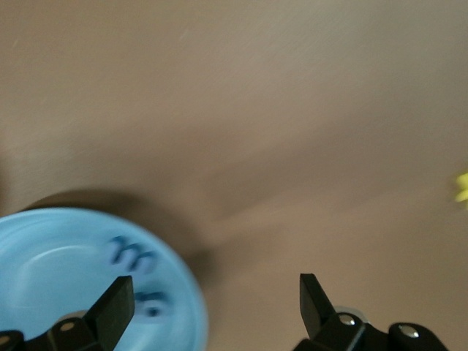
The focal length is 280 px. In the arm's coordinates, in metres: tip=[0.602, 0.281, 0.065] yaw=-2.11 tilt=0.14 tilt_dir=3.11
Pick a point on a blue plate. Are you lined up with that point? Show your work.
Blue plate: pixel (62, 255)
Going straight down, the gripper lands at: (215, 228)
Gap right in the image ~ -0.122 m
Gap up in the image ~ -0.015 m
Image right, in the arm's axes = (cos(yaw), sin(yaw)) = (cos(-2.11), sin(-2.11)) = (-0.513, -0.858)
Image up, in the arm's axes = (-sin(yaw), cos(yaw)) = (0.858, -0.513)
Move = gap right * image right + gap up * image up = -0.122 * (-0.513, -0.858) + (-0.015) * (0.858, -0.513) = (0.050, 0.112) m
New position = tip + move = (0.602, 0.281) + (0.050, 0.112) = (0.652, 0.393) m
Length of the move = sqrt(0.050**2 + 0.112**2) = 0.123 m
Lined up (within 0.02 m)? 0.123 >= 0.02, so no
